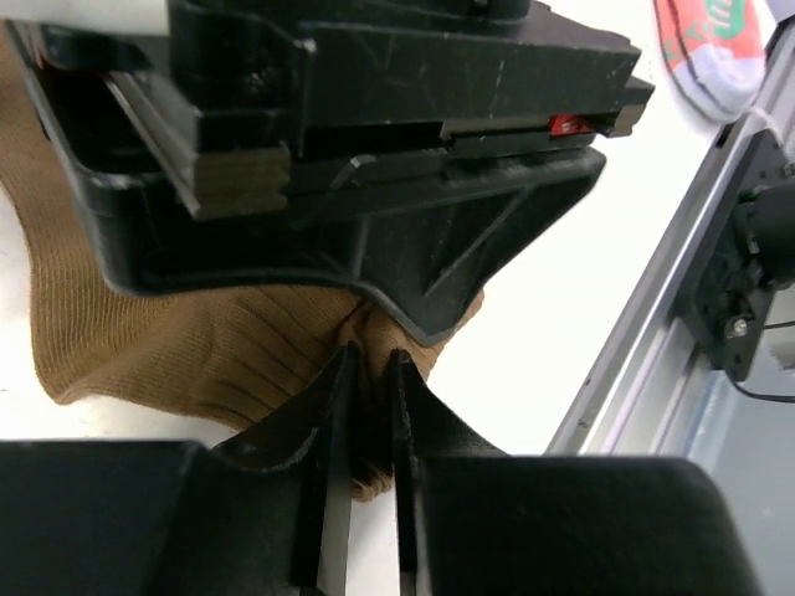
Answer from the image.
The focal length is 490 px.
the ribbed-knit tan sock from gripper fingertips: 0.046 m
